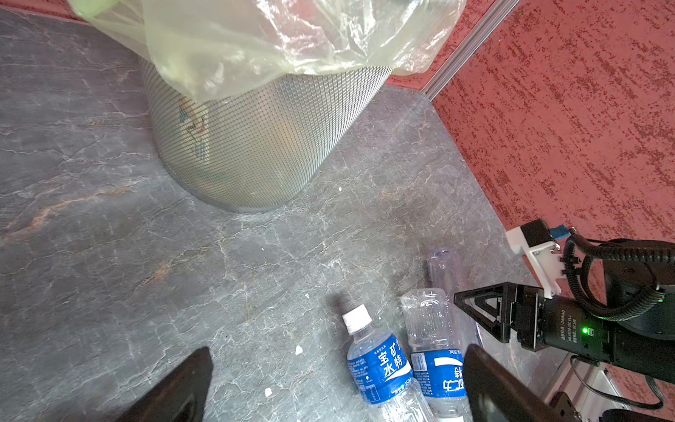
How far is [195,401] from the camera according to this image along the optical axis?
0.083 meters

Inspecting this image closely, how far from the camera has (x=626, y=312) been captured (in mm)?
226

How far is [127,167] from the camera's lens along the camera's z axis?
297 millimetres

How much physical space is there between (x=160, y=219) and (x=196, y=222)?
1.42 inches

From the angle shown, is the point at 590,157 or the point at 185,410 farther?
the point at 590,157

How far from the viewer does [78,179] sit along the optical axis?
10.60 inches

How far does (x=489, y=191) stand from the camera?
2.402 ft

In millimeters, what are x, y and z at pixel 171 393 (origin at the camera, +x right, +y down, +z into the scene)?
(-47, 48, 71)

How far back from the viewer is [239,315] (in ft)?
0.924

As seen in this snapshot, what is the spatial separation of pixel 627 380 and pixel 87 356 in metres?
0.934

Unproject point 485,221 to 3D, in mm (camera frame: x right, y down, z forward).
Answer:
(358, 23, 618)

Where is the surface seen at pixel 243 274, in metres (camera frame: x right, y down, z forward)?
(-0.112, 0.071, 0.303)

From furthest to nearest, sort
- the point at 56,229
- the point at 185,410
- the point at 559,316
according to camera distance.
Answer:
the point at 559,316
the point at 56,229
the point at 185,410

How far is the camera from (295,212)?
37.6 cm

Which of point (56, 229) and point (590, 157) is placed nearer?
point (56, 229)

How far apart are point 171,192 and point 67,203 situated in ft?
0.292

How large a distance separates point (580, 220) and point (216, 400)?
0.761 metres

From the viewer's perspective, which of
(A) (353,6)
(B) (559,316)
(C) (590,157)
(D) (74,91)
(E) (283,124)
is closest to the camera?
(A) (353,6)

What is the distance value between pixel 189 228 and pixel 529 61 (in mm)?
797

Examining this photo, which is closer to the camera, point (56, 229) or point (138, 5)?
point (138, 5)

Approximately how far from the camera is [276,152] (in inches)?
9.78

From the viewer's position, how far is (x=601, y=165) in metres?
0.542

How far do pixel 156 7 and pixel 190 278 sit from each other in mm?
232
